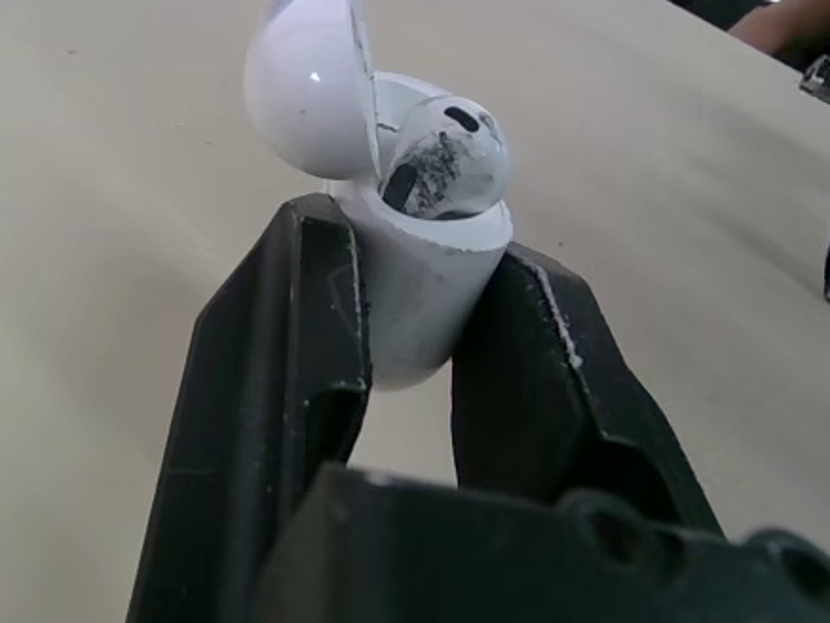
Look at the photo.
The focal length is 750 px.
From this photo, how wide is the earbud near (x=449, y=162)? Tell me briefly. The real width of the earbud near (x=449, y=162) is roughly 1.2 cm.
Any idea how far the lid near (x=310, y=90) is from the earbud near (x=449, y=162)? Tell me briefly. From the lid near (x=310, y=90) to the earbud near (x=449, y=162) it is 1.7 cm.
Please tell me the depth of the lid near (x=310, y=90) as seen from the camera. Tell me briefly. The range from the camera to the lid near (x=310, y=90) is 7.0 cm.
